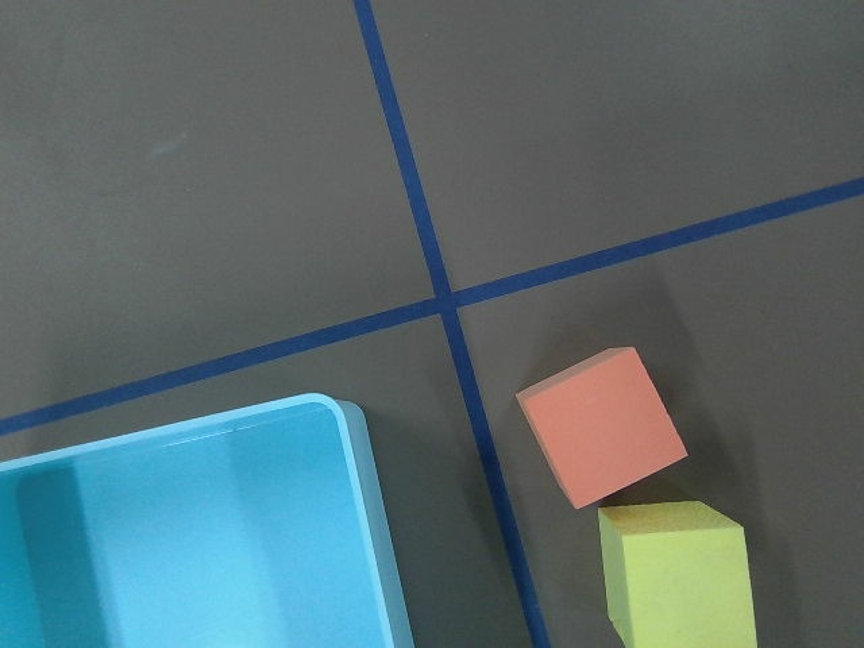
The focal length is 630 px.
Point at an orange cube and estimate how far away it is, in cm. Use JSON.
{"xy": [601, 424], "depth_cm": 31.2}
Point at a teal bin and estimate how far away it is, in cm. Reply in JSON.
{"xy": [230, 529], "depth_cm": 37.4}
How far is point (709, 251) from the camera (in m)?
0.37
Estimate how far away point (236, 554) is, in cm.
37.3
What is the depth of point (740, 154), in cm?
37.3
